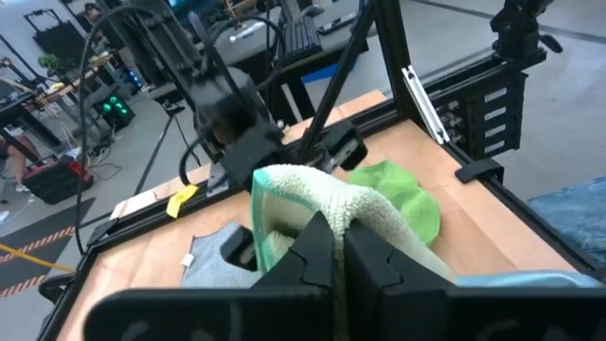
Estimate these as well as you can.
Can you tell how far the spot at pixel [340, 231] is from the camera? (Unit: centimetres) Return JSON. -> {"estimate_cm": 9}
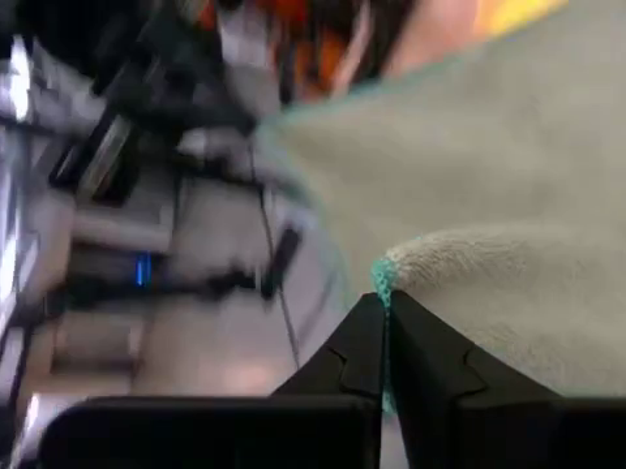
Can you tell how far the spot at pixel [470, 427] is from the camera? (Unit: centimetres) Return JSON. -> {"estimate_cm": 5}
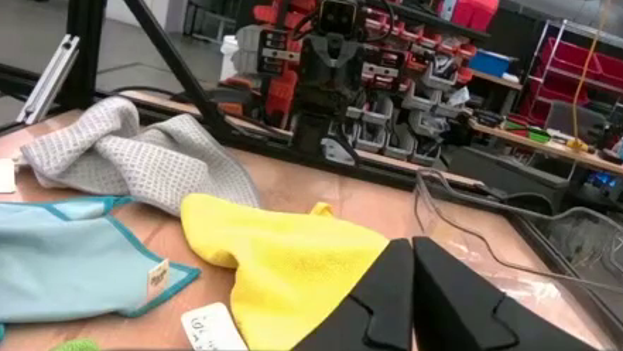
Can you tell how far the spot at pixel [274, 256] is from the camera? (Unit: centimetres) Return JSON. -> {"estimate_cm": 40}
